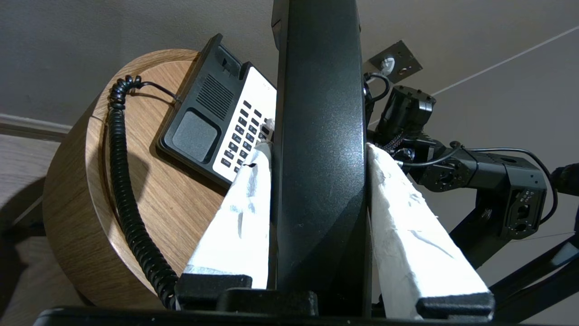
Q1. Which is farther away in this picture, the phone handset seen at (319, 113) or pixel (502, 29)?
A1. pixel (502, 29)

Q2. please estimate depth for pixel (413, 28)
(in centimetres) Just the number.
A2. 66.5

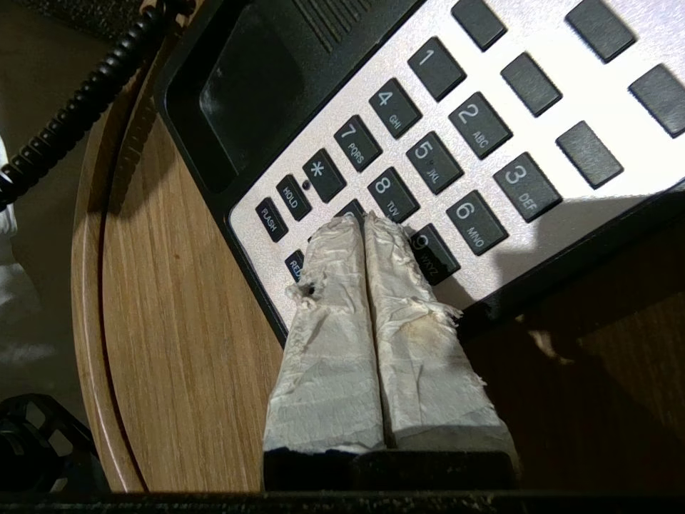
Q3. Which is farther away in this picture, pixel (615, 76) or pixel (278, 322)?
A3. pixel (278, 322)

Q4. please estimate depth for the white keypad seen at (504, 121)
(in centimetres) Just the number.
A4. 11.8

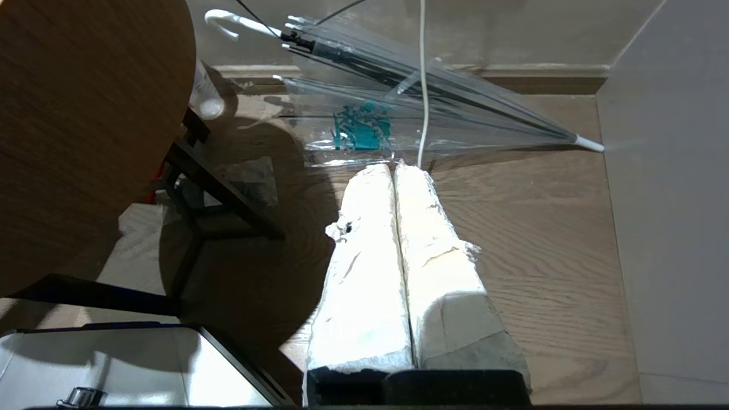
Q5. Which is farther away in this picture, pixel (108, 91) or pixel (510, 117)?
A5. pixel (510, 117)

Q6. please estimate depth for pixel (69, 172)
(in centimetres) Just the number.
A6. 25.8

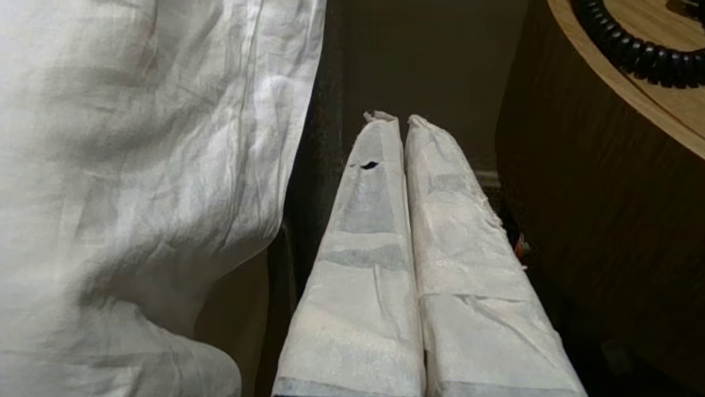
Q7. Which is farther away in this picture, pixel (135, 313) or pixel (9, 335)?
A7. pixel (135, 313)

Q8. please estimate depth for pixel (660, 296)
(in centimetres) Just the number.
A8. 35.3

